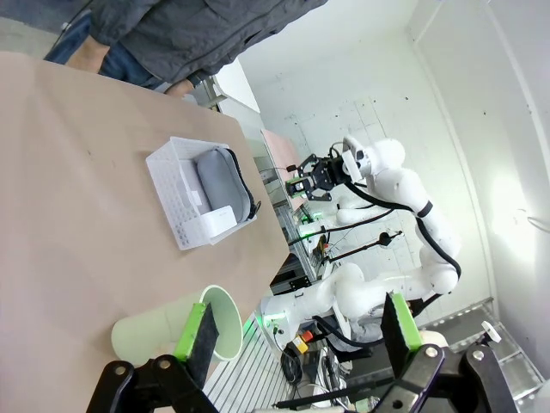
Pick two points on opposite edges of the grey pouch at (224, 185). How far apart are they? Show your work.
True span: about 18.9 cm
Opposite edges: (207, 151), (243, 221)
Span in the image = sqrt((243 - 207)^2 + (221 - 151)^2) = 79 px
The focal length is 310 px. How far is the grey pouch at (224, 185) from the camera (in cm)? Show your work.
Distance from the camera = focal length * true span / span in the image = 310 * 18.9 / 79 = 74.2 cm
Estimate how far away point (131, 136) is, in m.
0.54
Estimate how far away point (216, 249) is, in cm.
71.1
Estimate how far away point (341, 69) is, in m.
3.06
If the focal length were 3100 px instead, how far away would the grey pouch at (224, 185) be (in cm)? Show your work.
Distance from the camera = focal length * true span / span in the image = 3100 * 18.9 / 79 = 741.6 cm
